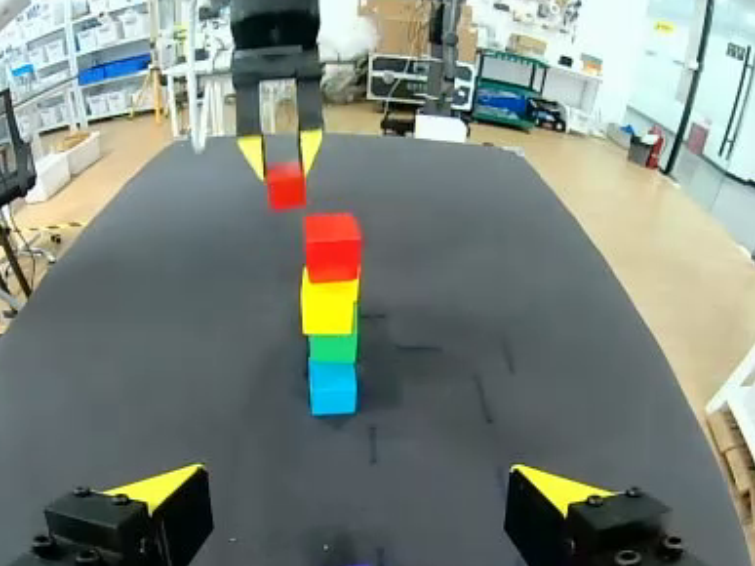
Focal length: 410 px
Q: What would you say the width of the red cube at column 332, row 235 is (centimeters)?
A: around 3.1 centimeters
